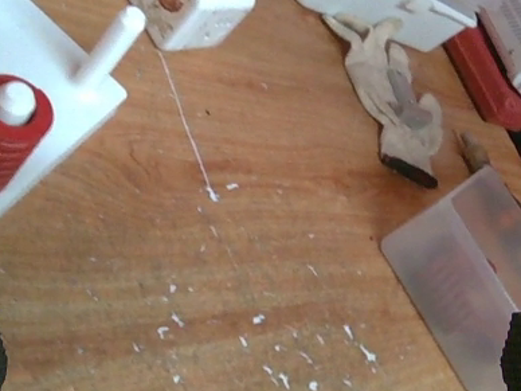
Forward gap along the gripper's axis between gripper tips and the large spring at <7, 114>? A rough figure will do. The remaining forward travel before the fingers are even with the large spring at <7, 114> is 0.10 metres.
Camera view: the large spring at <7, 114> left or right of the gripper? The lateral correction needed for the large spring at <7, 114> is to the left.
